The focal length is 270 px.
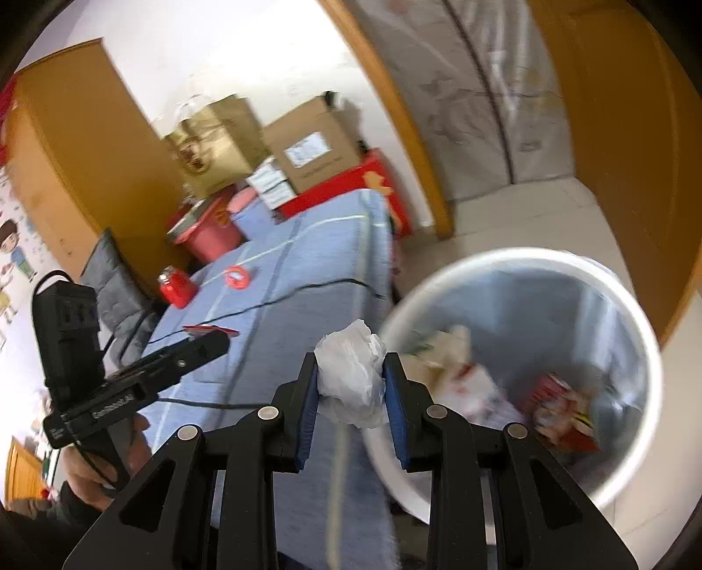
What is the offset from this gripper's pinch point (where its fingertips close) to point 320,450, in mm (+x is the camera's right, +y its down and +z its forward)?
(-24, 89, 61)

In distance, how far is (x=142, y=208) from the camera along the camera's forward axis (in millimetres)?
838

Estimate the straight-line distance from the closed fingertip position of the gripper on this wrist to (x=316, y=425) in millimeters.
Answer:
111

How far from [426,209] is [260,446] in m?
1.113

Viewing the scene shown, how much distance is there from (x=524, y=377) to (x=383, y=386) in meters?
0.249

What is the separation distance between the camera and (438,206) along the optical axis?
1.025m

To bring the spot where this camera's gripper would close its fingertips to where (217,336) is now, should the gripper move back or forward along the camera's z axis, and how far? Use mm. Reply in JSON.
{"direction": "forward", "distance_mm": 41}

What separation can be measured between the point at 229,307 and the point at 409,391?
42.4cm

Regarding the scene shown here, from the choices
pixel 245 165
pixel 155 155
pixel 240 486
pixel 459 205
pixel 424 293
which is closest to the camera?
pixel 240 486

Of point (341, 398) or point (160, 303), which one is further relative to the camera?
point (160, 303)

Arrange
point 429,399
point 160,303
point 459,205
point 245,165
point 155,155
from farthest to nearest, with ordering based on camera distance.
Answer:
point 459,205
point 155,155
point 245,165
point 160,303
point 429,399

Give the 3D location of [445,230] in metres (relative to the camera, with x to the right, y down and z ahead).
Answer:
(0.418, -0.278, 1.100)

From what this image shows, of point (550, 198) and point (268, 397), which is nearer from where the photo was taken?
point (268, 397)

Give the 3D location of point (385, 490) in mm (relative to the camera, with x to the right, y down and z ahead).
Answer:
(30, 159, 175)

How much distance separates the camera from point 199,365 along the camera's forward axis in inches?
6.17

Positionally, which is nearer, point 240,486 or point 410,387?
point 240,486

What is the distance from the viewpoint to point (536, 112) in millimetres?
804

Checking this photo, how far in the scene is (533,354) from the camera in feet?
0.807

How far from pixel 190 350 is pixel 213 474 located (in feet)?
0.367

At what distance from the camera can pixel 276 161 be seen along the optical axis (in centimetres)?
81.3

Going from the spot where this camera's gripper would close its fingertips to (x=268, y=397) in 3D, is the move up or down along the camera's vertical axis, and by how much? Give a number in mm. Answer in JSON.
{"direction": "down", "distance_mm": 67}

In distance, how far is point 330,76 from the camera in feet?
2.345

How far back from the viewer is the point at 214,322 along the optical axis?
43.4cm

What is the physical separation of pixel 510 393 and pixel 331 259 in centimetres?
29.5

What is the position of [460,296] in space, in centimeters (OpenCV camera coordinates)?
(11.0, 0.1, 25.1)

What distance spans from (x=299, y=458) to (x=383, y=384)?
52mm

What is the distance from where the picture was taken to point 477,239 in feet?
3.400
